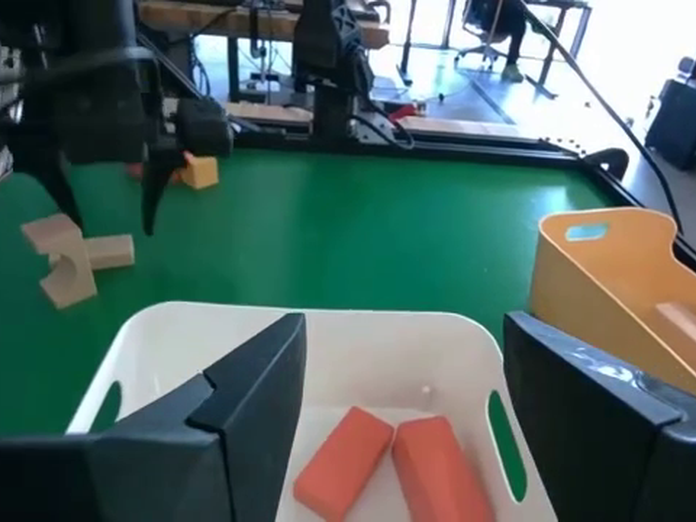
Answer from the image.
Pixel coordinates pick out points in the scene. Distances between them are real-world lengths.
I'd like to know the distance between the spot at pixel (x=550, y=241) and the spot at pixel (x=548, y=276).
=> roughly 2.9 cm
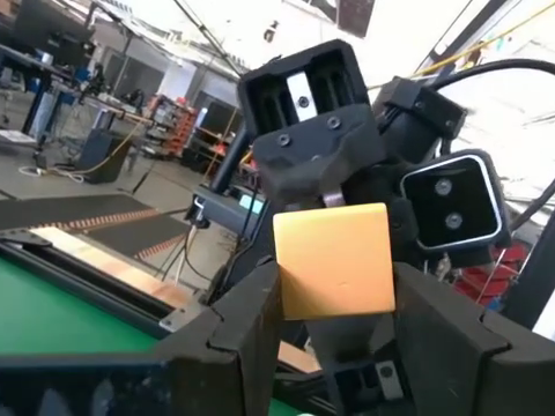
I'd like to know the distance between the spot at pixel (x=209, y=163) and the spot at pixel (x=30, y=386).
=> roughly 582.7 cm
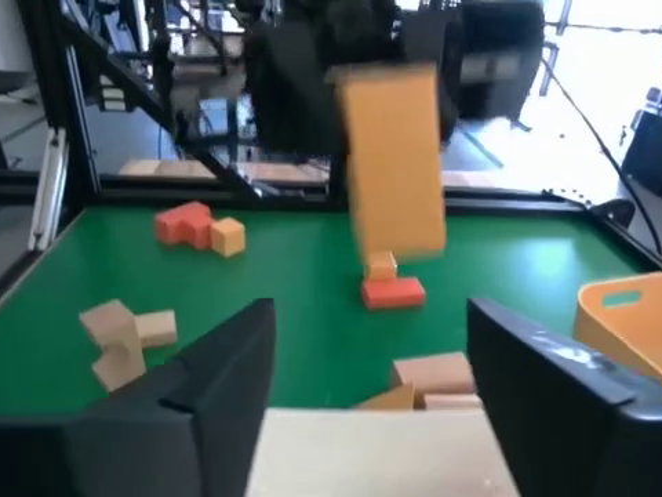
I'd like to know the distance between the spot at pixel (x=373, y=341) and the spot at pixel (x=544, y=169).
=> roughly 314.4 cm
